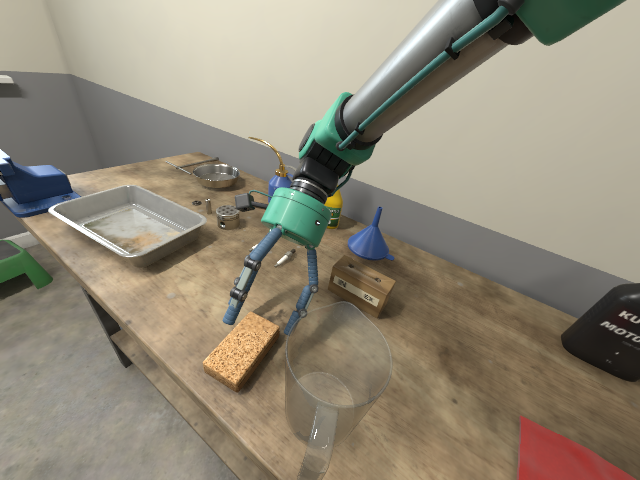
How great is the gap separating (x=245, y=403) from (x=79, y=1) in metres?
1.88

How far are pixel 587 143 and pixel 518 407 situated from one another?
0.50 m

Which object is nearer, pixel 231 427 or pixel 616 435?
pixel 231 427

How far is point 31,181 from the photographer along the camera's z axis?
0.62 meters

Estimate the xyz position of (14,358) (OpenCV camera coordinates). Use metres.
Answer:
(-1.368, 0.530, 1.158)

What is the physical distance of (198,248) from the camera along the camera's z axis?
612 mm

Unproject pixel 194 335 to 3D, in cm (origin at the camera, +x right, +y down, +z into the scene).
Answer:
(-20.9, 15.9, 43.1)

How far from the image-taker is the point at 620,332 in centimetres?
45.1

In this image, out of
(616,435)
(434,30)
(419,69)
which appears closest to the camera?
(434,30)

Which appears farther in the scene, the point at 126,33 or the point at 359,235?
the point at 126,33

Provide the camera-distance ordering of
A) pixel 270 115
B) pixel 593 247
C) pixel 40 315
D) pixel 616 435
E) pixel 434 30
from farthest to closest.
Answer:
1. pixel 40 315
2. pixel 270 115
3. pixel 593 247
4. pixel 616 435
5. pixel 434 30

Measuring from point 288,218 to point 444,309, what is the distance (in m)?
0.41

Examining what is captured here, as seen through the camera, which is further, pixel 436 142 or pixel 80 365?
pixel 80 365

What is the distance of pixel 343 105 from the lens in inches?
12.89

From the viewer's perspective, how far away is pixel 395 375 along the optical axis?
42.5cm

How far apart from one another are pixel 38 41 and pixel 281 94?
5.371 ft

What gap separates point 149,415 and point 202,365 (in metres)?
1.00

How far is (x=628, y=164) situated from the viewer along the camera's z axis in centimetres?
47.9

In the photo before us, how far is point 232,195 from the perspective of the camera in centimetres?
85.1

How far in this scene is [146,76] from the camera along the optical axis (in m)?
1.16

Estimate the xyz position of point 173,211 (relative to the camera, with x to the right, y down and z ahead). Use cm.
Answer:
(-37.6, -7.3, 66.4)

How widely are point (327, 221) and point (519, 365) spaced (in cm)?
44.6

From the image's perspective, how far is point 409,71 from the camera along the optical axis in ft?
0.74
